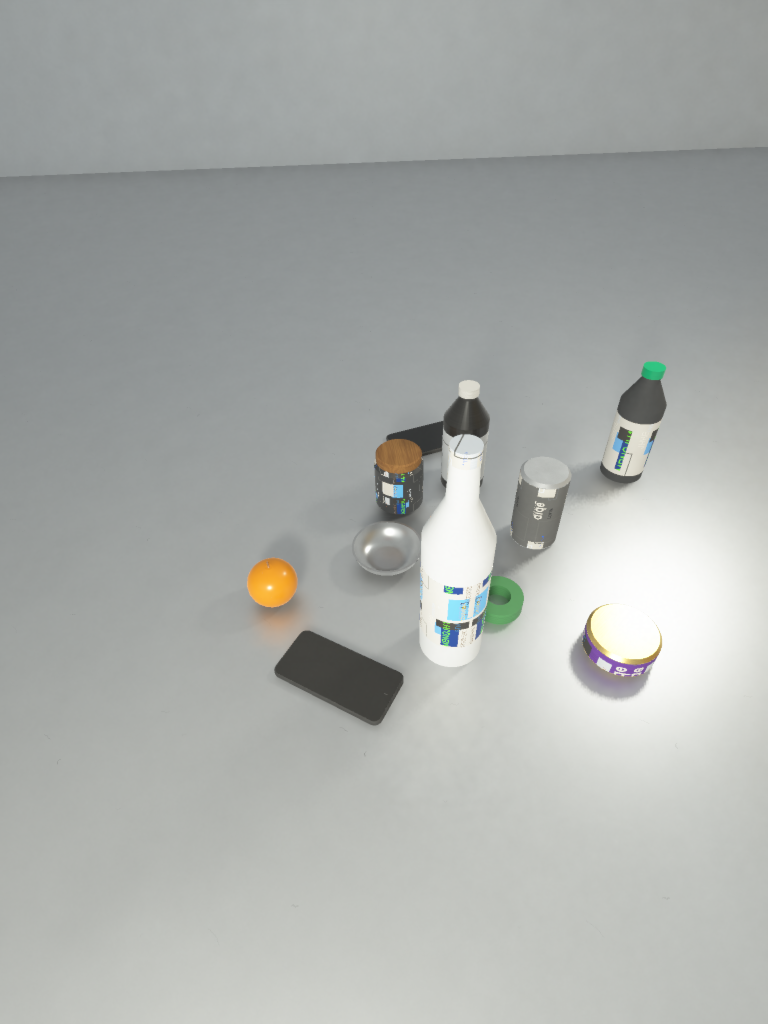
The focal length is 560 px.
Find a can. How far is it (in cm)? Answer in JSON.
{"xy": [621, 640], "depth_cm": 65.3}
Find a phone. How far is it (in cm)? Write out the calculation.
Pixel: (340, 677)
Opposite edges: (288, 650), (392, 702)
Span in the image = √((392 − 288)² + (702 − 650)²) = 116 px
Real span ≈ 14.4 cm
Depth = focal length × real span / span in the image = 560 × 14.4 / 116 = 69.5 cm
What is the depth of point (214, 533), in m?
0.85
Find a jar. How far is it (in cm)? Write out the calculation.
Pixel: (399, 476)
Opposite edges: (399, 439), (399, 514)
Span in the image = 514 − 439 = 75 px
Real span ≈ 11.2 cm
Depth = focal length × real span / span in the image = 560 × 11.2 / 75 = 83.6 cm
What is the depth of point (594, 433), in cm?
100.3
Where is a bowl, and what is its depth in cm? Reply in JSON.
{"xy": [387, 547], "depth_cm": 81.3}
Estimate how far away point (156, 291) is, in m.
1.53
